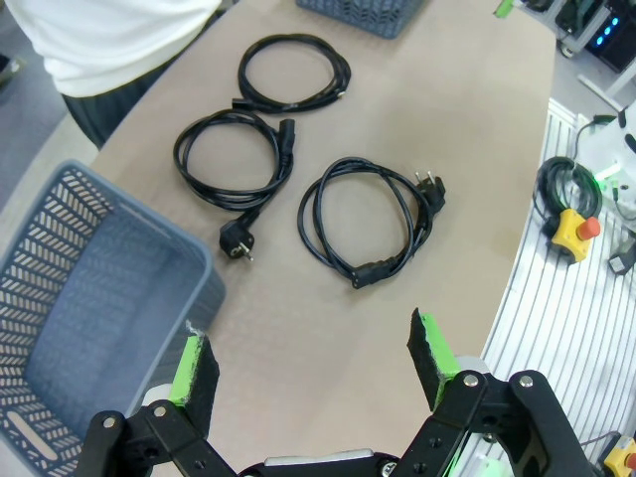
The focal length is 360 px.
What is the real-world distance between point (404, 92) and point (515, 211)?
0.798ft

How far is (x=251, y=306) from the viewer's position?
0.41 metres

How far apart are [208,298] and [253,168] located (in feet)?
0.65

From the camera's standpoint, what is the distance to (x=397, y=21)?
1.636 feet

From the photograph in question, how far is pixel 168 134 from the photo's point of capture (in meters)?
0.47

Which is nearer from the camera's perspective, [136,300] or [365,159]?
[136,300]

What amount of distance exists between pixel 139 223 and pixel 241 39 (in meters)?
0.36

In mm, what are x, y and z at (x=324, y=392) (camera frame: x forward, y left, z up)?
(388, -5, -169)

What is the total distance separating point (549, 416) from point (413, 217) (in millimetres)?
392

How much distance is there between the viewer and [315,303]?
1.365 feet

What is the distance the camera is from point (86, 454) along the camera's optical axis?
0.230 ft

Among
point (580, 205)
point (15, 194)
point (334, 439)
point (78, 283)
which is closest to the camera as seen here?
point (334, 439)

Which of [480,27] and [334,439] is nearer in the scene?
[334,439]

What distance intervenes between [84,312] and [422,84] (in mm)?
591

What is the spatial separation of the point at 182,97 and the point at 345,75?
250 mm

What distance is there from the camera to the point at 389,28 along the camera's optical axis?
51.8cm

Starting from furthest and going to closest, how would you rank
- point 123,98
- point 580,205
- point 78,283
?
point 580,205
point 123,98
point 78,283

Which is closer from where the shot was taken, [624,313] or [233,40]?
[233,40]

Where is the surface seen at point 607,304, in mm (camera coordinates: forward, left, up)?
(587, -612, -129)

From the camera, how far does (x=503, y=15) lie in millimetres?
329

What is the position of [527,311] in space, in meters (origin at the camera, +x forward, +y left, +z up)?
(0.576, -0.377, -0.123)

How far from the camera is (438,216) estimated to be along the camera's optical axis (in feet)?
1.50

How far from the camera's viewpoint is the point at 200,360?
0.12 m
